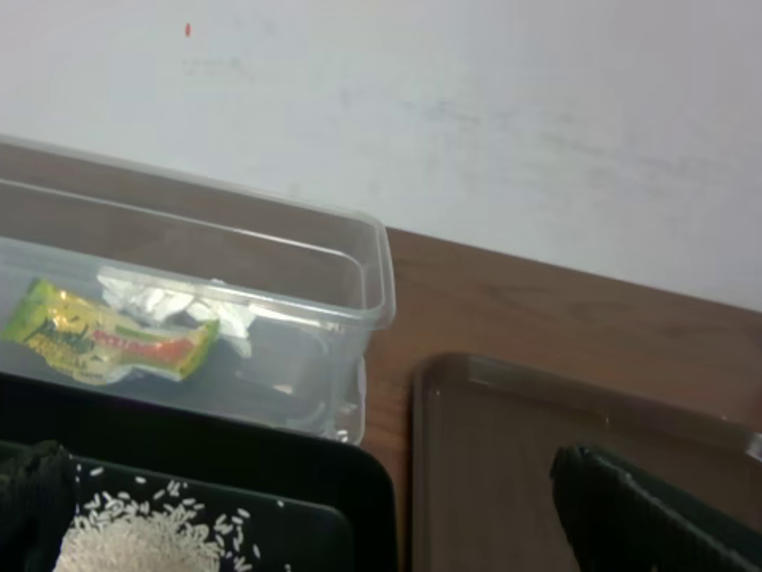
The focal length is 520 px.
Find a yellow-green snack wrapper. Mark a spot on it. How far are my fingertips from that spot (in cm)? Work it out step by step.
Where the fingertips would meet: at (308, 469), depth ≈ 9.5 cm
Yellow-green snack wrapper: at (89, 340), depth ≈ 28.1 cm
Ahead = object depth - fingertip depth = 28.1 - 9.5 = 18.6 cm
Right of the fingertips ≈ -12.2 cm
Down from the fingertips ≈ -0.4 cm
Straight-line distance = √(ahead² + right² + down²) = √(18.6² + (-12.2)² + (-0.4)²) = 22.2 cm
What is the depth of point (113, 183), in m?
0.357
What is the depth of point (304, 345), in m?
0.276
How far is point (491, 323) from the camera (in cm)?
47.6
